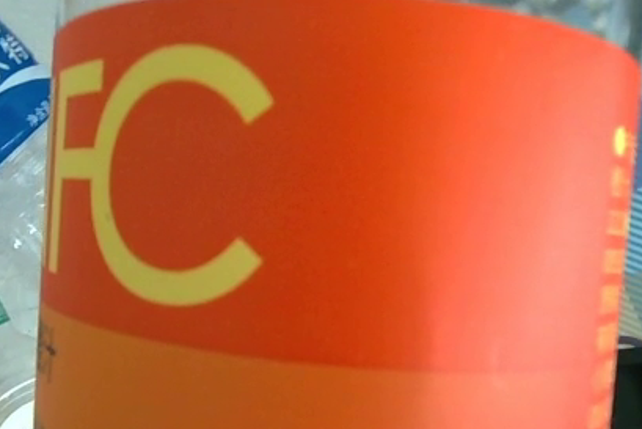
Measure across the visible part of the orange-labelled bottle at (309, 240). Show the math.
Physical span ≈ 5.1 cm
Opposite edges: (47, 230), (625, 253)
Apparent span = sqrt((625 - 47)^2 + (253 - 230)^2) = 578 px
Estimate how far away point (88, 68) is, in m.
0.050
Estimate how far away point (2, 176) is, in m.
0.200
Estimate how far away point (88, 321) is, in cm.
5.0
